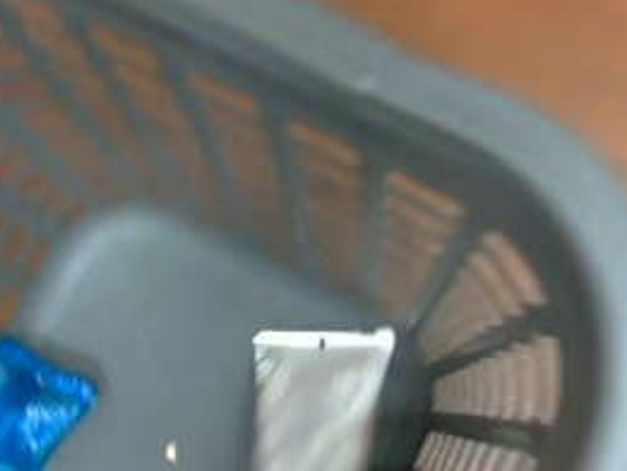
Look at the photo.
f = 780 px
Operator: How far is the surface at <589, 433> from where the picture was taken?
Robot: About 17.6 cm
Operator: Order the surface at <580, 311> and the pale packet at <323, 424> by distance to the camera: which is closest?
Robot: The surface at <580, 311>
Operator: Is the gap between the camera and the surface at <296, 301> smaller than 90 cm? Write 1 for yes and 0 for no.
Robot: 1
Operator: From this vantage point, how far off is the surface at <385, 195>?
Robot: About 25.3 cm
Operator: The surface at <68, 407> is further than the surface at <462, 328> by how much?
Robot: About 10.1 cm
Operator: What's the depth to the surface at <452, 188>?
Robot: About 21.8 cm
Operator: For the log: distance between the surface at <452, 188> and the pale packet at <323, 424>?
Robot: About 23.9 cm
